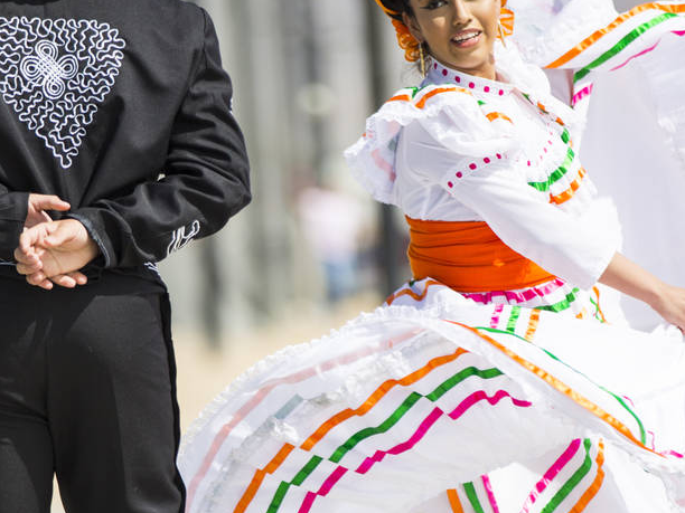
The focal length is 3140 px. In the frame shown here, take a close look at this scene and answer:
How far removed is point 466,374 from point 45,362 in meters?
0.96

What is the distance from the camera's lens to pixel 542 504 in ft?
21.6

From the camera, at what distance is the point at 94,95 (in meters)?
5.54

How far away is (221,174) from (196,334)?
1352 inches

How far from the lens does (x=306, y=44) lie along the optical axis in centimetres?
6321

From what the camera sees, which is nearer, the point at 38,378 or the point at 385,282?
the point at 38,378

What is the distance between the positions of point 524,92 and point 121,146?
4.23ft

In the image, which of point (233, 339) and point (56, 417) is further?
point (233, 339)

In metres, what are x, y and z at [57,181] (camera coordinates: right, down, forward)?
(-0.50, -0.13, 5.56)

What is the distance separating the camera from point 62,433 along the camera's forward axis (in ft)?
18.3

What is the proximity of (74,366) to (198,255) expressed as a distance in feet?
110

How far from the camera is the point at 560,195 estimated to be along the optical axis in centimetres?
643

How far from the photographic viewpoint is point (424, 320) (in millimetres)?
6033

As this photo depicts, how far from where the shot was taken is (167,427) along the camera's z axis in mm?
5704

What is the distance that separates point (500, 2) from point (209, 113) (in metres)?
1.18

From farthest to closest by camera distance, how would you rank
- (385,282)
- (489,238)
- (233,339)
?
(233,339), (385,282), (489,238)

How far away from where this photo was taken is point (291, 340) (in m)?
33.8

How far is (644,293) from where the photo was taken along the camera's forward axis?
642 centimetres

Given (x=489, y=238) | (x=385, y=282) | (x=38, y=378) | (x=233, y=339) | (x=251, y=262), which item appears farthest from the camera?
(x=251, y=262)

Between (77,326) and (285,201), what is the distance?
139 feet

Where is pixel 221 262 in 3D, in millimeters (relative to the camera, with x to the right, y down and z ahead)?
(-1219, 56, 31537)

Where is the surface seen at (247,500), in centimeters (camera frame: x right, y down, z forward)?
(-19, 50, 637)
